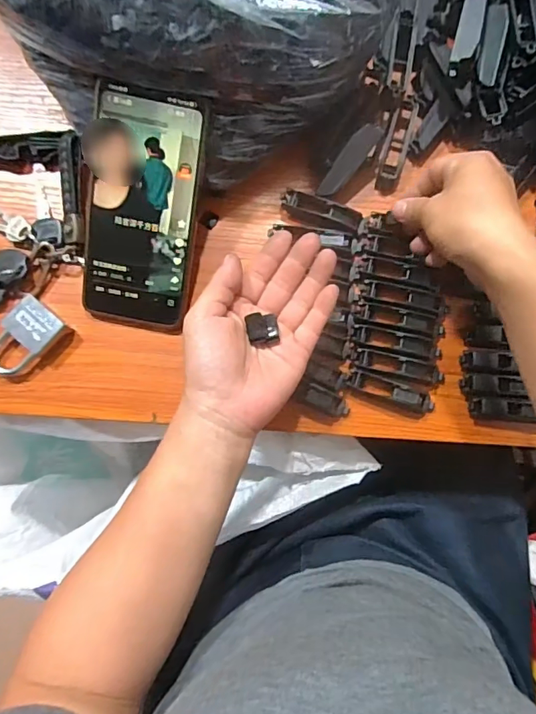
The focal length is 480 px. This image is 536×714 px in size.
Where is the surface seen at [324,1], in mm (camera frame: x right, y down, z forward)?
(38, -230, 317)

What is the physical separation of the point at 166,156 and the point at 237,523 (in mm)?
293

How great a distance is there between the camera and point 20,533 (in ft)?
1.513

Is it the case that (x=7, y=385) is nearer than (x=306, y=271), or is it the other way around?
(x=306, y=271)

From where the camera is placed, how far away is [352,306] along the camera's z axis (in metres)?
0.391

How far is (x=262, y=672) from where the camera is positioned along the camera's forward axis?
0.723 feet

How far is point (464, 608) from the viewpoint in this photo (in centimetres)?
38.1

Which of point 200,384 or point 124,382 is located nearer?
point 200,384

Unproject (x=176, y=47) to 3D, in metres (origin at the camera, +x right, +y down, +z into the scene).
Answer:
(-0.058, -0.198, 0.319)

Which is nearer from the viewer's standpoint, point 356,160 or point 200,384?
point 200,384

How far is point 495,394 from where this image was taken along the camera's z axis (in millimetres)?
376

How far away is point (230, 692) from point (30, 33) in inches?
16.40

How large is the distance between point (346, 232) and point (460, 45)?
0.532 feet

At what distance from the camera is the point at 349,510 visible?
1.476 feet

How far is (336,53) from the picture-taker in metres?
0.334

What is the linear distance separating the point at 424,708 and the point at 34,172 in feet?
1.485

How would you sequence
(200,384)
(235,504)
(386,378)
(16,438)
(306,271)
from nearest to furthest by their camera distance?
1. (200,384)
2. (306,271)
3. (386,378)
4. (235,504)
5. (16,438)

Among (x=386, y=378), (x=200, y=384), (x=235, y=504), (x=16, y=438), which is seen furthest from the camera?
(x=16, y=438)

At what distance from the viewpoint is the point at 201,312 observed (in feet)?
1.021

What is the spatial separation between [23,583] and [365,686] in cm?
34.4

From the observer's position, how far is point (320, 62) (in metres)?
0.332

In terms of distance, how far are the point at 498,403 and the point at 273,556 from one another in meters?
0.239

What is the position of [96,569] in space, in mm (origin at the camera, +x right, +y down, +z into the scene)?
(-105, 132, 304)
